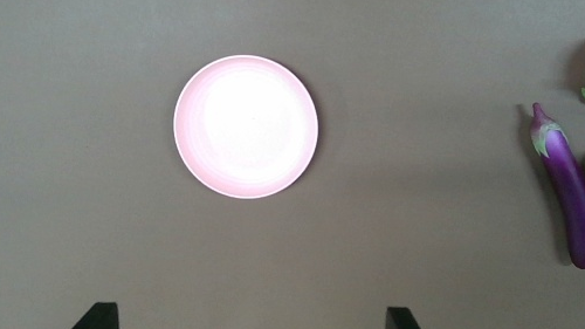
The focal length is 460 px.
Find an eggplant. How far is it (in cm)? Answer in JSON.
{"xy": [572, 186], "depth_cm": 60.0}
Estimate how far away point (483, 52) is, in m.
0.60
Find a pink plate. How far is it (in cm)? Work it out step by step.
Location: (245, 118)
Edges: (194, 75), (296, 177)
Size in the image = sqrt((296 - 194)**2 + (177 - 75)**2) = 144 px
Physical size ~ 19.7 cm
Depth = focal length * physical size / size in the image = 460 * 19.7 / 144 = 62.9 cm
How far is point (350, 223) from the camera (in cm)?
66.8
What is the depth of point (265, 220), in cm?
67.6
